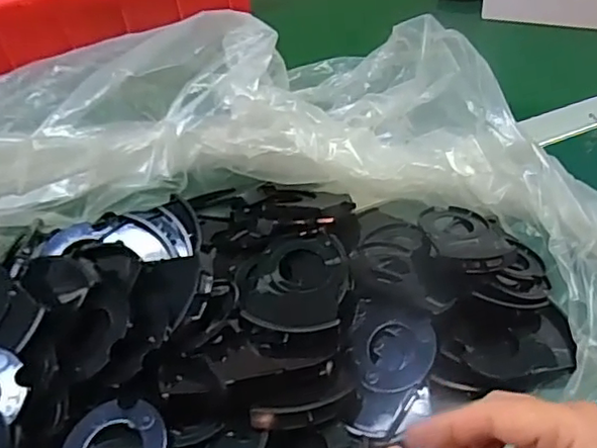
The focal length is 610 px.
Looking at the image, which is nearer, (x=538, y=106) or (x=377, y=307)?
(x=377, y=307)

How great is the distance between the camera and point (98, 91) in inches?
18.31

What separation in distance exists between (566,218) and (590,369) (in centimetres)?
11.2

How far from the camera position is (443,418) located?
27.8cm

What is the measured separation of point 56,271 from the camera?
0.407 meters

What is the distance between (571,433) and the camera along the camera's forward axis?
241 mm

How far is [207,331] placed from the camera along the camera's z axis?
1.275ft

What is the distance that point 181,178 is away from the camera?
1.626ft

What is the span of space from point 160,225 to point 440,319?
206mm

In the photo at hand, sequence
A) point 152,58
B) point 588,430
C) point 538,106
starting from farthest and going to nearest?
point 538,106
point 152,58
point 588,430

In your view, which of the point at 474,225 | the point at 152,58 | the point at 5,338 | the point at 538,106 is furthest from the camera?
the point at 538,106

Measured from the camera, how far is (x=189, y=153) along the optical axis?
47.2cm

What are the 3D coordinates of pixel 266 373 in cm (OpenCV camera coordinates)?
(-1.4, 8.2, 35.6)

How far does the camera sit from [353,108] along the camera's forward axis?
50.1cm

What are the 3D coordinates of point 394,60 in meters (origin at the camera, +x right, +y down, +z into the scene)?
(0.085, -0.144, 0.523)

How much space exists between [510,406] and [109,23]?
57.4 centimetres

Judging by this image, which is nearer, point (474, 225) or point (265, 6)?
point (474, 225)

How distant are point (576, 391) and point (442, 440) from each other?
0.113 metres

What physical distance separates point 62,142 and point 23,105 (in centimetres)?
9.1

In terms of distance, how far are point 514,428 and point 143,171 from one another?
329mm

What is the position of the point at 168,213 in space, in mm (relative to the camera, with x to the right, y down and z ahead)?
(-85, -9, 460)

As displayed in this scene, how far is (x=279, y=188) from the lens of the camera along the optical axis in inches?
19.57
